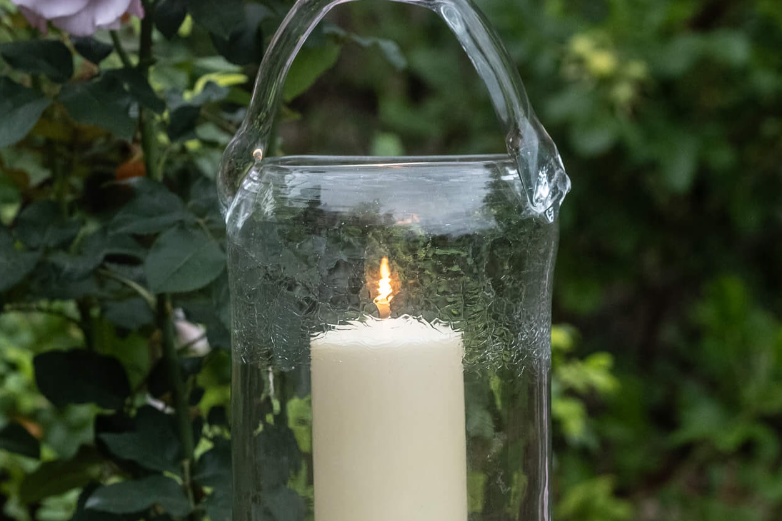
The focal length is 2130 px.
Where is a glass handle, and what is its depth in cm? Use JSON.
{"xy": [470, 37], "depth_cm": 105.9}
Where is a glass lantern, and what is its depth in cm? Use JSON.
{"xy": [391, 374], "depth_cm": 99.8}
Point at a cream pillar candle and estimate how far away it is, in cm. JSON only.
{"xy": [390, 471], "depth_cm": 99.7}
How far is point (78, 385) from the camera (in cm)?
124.5
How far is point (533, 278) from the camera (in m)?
1.063
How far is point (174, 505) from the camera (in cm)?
117.9
